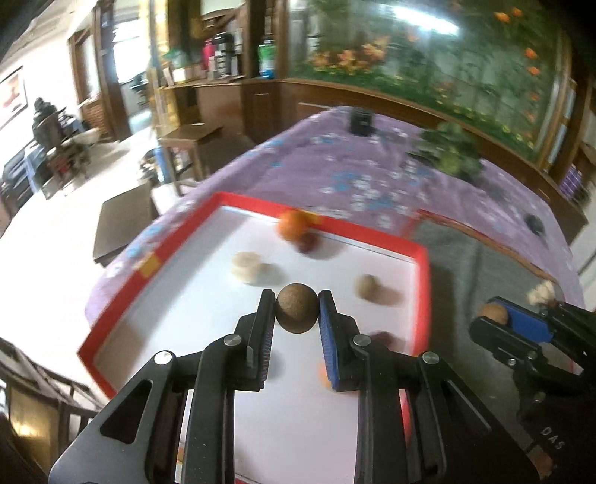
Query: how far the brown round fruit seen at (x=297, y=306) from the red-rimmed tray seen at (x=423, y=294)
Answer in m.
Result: 0.140 m
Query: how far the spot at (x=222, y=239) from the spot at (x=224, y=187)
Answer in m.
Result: 0.109 m
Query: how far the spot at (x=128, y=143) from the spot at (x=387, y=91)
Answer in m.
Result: 3.206 m
